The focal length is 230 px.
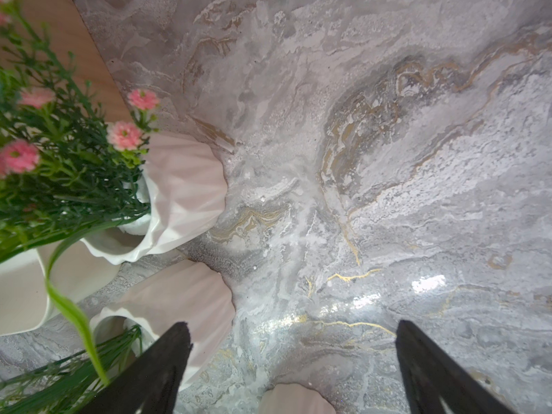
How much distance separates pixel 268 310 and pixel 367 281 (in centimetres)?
9.9

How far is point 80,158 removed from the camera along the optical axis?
0.12 metres

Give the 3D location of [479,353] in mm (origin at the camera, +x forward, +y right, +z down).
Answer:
(173, 159, 106)

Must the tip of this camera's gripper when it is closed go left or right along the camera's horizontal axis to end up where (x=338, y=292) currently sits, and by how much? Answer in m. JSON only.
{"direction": "right", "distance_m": 0.049}

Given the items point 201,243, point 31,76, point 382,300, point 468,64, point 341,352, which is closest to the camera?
point 31,76

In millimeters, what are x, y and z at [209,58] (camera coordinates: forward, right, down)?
(203, -57, -120)

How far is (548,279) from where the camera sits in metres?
0.15

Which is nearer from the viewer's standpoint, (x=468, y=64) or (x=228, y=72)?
(x=468, y=64)

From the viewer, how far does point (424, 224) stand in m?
0.17

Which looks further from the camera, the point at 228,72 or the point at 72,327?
the point at 72,327

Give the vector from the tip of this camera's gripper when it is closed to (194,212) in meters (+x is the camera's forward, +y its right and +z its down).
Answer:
(0.081, -0.066, -0.046)

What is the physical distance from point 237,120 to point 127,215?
11.1 cm

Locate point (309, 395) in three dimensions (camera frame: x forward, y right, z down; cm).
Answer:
(22.2, 3.3, 16.7)

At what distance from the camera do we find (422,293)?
17.9cm

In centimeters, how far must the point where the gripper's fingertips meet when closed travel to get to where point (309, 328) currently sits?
13.7

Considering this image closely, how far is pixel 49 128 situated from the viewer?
0.10 metres

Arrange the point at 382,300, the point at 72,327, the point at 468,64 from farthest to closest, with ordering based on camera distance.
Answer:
1. the point at 72,327
2. the point at 382,300
3. the point at 468,64

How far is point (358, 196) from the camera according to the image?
18.3 cm

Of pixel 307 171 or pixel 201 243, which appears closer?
pixel 307 171

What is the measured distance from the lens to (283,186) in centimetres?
20.2

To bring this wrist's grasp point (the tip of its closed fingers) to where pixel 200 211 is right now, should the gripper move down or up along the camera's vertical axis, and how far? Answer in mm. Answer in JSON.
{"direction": "up", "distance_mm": 46}

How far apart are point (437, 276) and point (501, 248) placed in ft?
0.15

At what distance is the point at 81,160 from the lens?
11.5 cm

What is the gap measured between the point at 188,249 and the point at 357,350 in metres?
0.19

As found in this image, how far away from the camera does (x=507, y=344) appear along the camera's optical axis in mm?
166

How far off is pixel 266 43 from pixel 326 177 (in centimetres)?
11.2

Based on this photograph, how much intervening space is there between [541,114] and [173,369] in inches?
9.43
